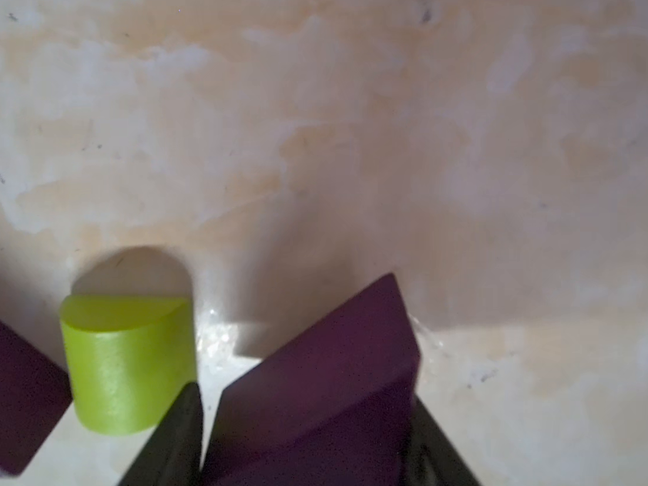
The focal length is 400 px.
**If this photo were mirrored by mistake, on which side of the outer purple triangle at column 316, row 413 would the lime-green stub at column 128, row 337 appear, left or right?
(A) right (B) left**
(A) right

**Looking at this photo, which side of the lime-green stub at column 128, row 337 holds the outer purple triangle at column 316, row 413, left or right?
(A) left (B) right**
(B) right

